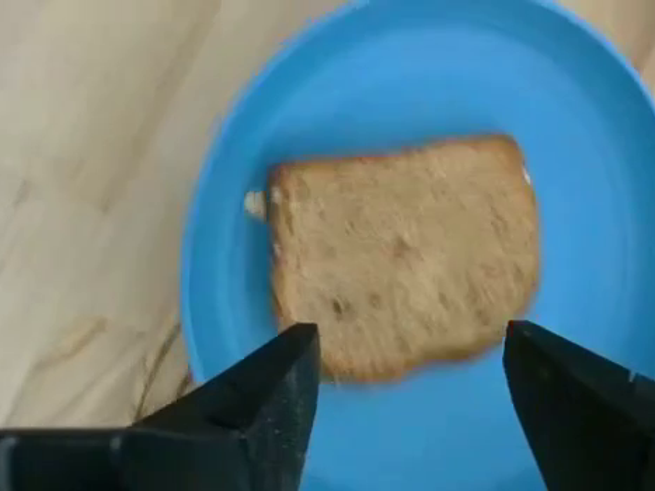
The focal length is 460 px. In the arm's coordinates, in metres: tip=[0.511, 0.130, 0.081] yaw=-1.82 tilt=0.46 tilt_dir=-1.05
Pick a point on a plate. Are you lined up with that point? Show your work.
Plate: at (411, 72)
Where the gripper would land: (356, 304)
Gap right in the picture ≈ 0.018 m
Gap up in the picture ≈ 0.080 m
Picture right, in the arm's axes = (cos(yaw), sin(yaw)) = (cos(-1.82), sin(-1.82)) = (-0.247, -0.969)
Picture up, in the arm's axes = (-sin(yaw), cos(yaw)) = (0.969, -0.247)
Move = gap right · picture right + gap up · picture up = 0.018 · (-0.247, -0.969) + 0.080 · (0.969, -0.247) = (0.073, -0.037) m
New position = tip + move = (0.511, 0.130) + (0.073, -0.037) = (0.584, 0.093) m
Length of the move = √(0.073² + (-0.037)²) = 0.082 m
Lined up (within 0.02 m)? 0.082 ≥ 0.02, so no
